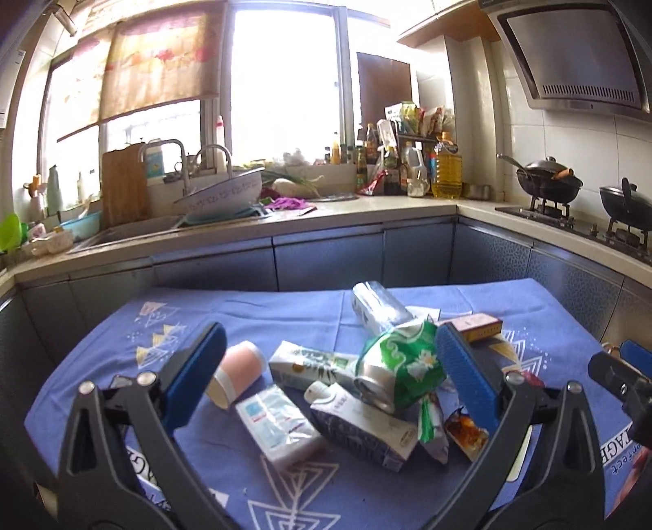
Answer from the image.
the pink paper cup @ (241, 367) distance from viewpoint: 27.4 cm
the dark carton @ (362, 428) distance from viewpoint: 19.8 cm
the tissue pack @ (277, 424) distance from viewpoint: 21.5 cm
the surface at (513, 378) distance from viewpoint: 6.0 cm
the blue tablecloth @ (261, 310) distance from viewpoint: 49.1 cm
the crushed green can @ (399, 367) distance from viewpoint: 20.9 cm
